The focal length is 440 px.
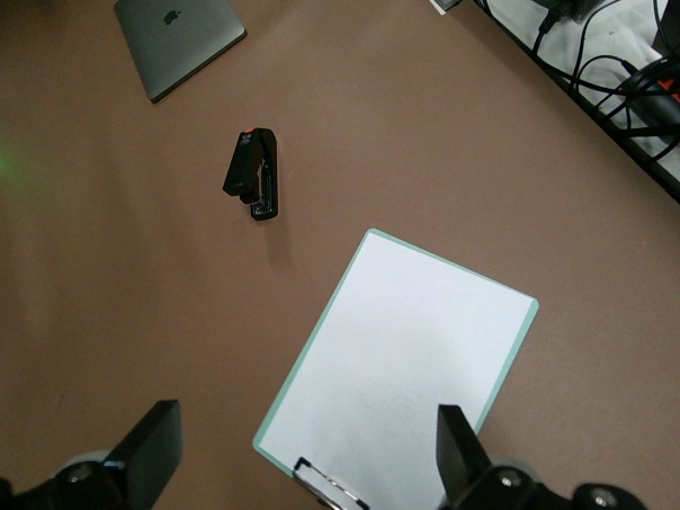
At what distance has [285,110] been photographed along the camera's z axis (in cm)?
66.9

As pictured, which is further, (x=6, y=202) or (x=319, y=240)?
(x=6, y=202)

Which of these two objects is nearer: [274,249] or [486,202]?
[486,202]

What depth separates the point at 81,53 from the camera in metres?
0.896

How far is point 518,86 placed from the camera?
555mm

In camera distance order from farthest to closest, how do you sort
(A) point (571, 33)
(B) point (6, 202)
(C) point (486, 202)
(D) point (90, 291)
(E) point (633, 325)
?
(B) point (6, 202) > (D) point (90, 291) > (A) point (571, 33) > (C) point (486, 202) > (E) point (633, 325)

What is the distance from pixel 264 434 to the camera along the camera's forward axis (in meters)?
0.526

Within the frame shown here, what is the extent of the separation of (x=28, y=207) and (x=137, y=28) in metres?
0.398

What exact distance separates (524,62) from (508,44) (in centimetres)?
3.8

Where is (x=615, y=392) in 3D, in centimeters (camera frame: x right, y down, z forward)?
(27.1, 13.6, 42.4)

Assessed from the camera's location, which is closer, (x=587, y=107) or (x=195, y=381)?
(x=587, y=107)

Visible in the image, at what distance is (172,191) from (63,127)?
33.9 cm

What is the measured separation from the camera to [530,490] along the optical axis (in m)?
0.100

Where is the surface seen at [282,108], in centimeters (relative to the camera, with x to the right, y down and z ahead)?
(-8.9, -22.6, 67.3)

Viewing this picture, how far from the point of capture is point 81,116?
833 millimetres

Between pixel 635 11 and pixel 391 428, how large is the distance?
23.22 inches

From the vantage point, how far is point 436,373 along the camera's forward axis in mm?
483

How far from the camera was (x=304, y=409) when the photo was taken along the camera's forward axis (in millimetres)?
519

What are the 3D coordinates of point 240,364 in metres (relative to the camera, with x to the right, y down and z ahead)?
(-0.130, 0.142, 0.567)

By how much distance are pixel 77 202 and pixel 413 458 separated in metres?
0.694

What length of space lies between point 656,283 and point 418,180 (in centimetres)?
28.3

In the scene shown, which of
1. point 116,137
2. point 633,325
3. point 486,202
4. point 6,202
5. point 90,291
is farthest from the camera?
point 6,202

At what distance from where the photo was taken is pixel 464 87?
581mm
